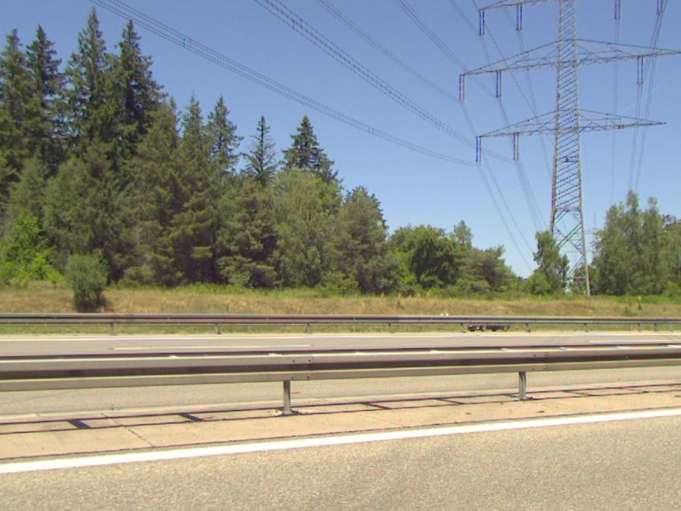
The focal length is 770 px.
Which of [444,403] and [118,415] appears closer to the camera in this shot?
[118,415]

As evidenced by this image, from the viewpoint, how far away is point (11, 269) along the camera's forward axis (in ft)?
215

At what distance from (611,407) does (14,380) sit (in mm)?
7670

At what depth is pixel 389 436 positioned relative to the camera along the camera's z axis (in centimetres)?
820

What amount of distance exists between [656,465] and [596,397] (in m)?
4.55

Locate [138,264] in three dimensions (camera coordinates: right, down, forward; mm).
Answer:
(-20866, 858, 78475)

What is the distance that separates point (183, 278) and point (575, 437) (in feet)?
240

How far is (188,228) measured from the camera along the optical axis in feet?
258

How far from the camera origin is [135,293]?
214 ft

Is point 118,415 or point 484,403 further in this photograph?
point 484,403

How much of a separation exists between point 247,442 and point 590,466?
3.25 meters

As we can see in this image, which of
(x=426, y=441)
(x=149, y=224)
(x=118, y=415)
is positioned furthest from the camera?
(x=149, y=224)

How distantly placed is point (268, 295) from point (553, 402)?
205 ft

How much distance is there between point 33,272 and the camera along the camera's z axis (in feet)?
215

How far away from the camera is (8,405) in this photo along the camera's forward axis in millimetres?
9889

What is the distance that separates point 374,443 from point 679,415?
4.70 metres

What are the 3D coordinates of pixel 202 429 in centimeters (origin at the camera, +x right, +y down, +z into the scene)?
(-152, 184, 836)

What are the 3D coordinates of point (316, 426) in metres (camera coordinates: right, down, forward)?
(-0.28, 1.86, 8.62)

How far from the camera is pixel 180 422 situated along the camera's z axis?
28.7 feet

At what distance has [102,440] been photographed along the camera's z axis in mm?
7621

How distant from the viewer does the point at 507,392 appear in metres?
12.3

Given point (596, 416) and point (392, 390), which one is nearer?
point (596, 416)

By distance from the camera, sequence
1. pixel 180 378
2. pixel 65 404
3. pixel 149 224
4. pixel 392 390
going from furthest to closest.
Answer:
1. pixel 149 224
2. pixel 392 390
3. pixel 65 404
4. pixel 180 378
